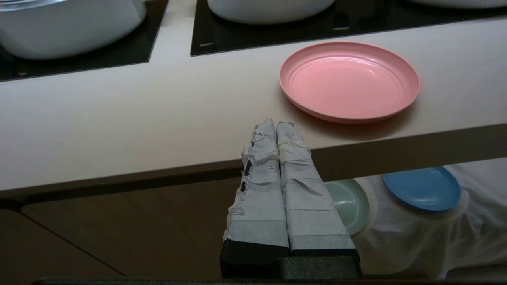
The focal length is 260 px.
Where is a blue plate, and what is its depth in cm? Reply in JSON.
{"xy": [425, 187], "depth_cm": 71.5}
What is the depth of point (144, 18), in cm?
65.0
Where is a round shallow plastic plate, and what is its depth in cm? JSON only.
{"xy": [349, 197], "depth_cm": 71.4}
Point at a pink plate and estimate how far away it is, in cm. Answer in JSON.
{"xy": [349, 81], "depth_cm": 39.6}
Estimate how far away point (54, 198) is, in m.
0.342
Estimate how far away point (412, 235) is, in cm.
67.7
